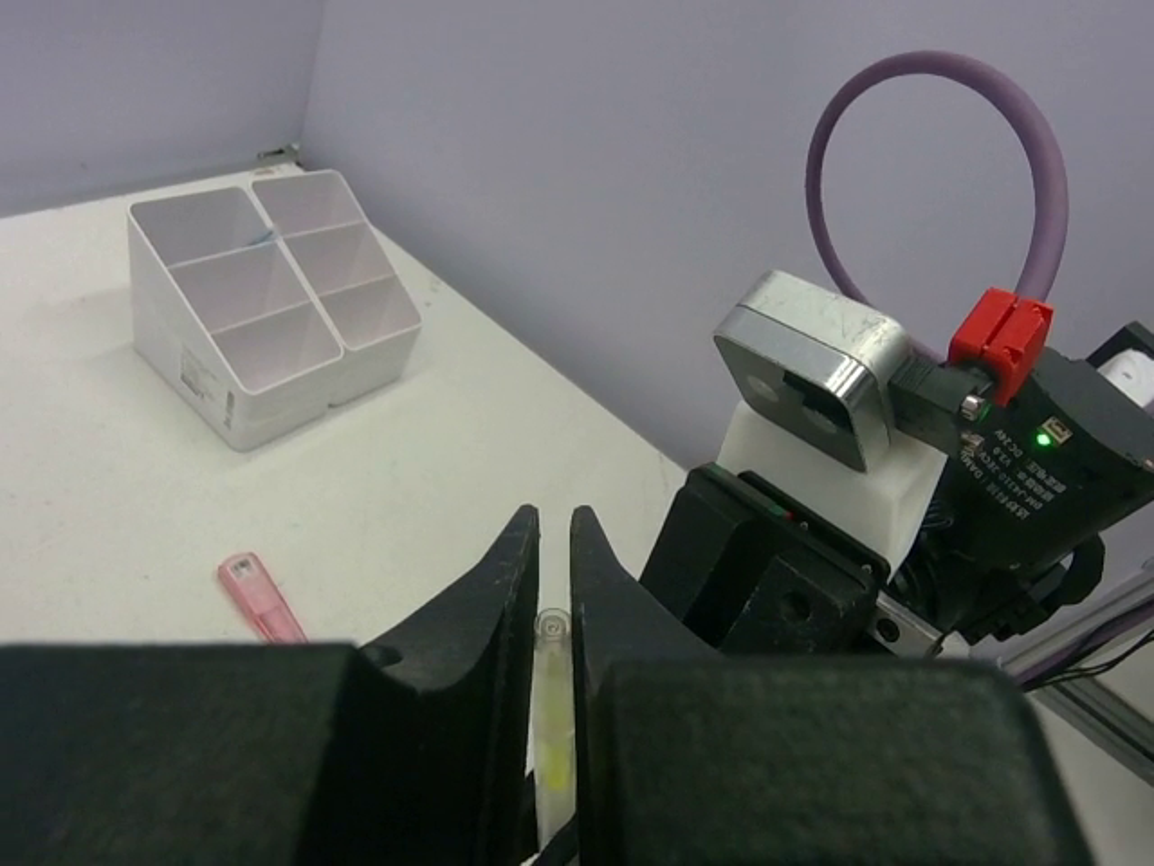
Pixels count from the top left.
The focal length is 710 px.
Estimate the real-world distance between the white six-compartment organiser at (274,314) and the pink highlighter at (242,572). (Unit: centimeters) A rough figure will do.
Approx. 20 centimetres.

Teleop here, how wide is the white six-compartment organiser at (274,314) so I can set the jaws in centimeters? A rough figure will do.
Approx. 22 centimetres.

